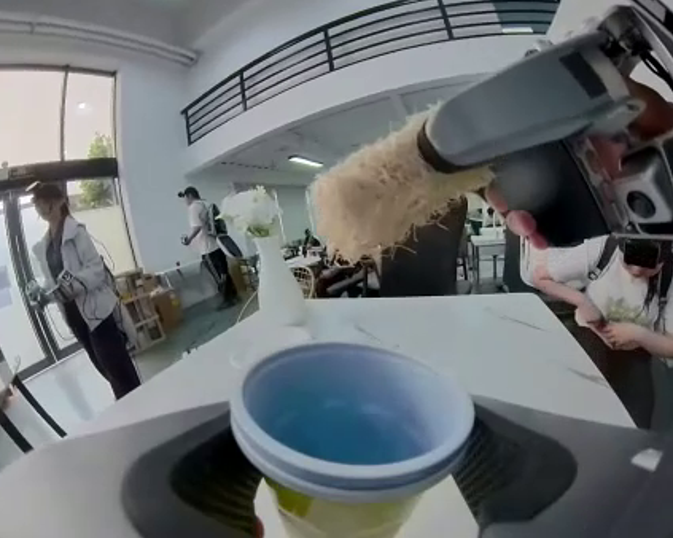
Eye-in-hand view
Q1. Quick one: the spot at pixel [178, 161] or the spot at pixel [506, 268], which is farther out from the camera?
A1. spot at pixel [178, 161]

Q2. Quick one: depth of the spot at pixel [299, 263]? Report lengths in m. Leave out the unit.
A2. 1.83

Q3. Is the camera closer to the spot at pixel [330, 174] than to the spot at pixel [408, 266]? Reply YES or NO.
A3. YES

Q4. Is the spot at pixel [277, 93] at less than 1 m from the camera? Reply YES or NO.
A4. NO

